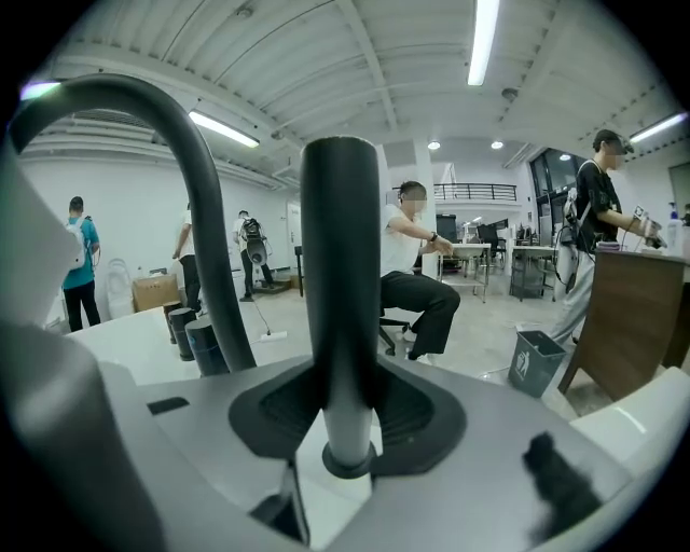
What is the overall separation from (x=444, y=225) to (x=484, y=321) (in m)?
1.733

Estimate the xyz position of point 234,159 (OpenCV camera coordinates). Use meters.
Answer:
(-2.462, -2.537, 2.658)

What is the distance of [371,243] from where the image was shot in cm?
6.2

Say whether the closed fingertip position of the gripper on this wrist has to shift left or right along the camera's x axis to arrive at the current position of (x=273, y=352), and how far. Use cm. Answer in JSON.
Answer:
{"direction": "left", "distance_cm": 60.3}

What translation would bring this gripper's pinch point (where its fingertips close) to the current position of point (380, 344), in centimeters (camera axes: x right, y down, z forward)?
(26.6, 50.2, 113.6)

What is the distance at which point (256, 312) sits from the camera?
2145mm

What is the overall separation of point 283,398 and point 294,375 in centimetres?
1.2

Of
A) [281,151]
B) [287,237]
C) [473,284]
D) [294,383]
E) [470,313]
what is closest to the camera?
[294,383]

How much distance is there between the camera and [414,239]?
1.100 meters

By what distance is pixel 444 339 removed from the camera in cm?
82.7

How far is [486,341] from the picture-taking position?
42.56 inches

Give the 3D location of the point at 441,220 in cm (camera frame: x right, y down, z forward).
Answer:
(159.4, -94.2, 247.6)

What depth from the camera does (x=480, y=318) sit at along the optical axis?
58.31 inches

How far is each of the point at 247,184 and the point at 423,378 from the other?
4634mm

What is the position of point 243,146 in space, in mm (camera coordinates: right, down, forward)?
(-2029, -2515, 2329)

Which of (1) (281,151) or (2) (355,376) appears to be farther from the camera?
(1) (281,151)

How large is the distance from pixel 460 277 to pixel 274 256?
4.351 meters

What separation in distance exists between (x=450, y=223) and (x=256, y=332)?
324.9cm

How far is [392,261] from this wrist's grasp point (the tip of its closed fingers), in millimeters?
981

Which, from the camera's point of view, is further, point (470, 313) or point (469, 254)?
point (469, 254)

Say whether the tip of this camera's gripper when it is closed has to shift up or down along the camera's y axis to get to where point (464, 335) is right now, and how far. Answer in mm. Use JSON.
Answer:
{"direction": "down", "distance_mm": 484}

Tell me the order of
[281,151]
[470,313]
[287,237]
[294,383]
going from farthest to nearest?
[287,237] > [281,151] > [470,313] > [294,383]

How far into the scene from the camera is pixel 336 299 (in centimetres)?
6.3

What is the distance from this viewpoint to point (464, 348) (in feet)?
3.470

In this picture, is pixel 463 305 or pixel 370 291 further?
pixel 463 305

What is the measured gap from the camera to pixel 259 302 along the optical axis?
2608mm

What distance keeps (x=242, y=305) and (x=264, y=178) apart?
9.412ft
